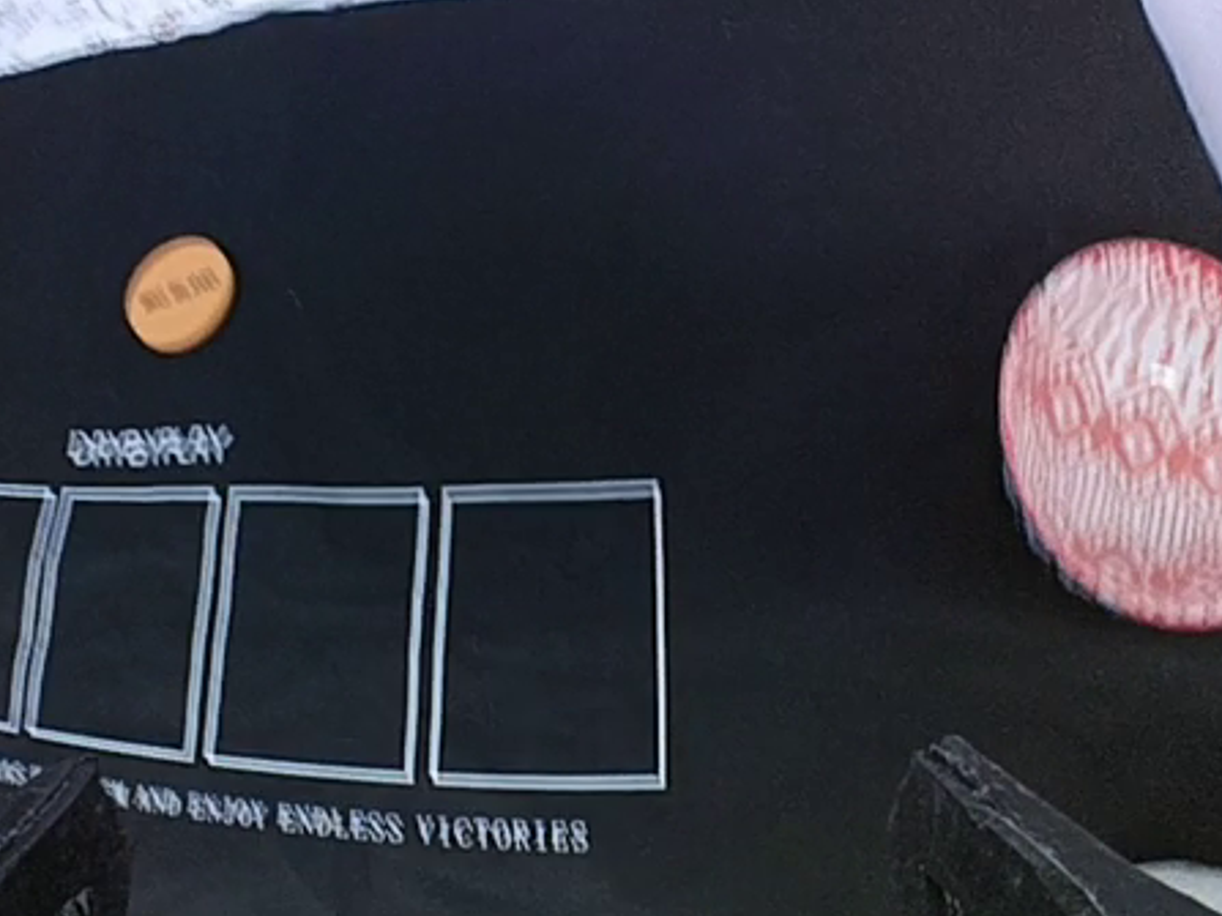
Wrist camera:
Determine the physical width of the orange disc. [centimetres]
I'd put it at 4.8 centimeters.
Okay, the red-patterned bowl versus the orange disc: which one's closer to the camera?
Going with the red-patterned bowl.
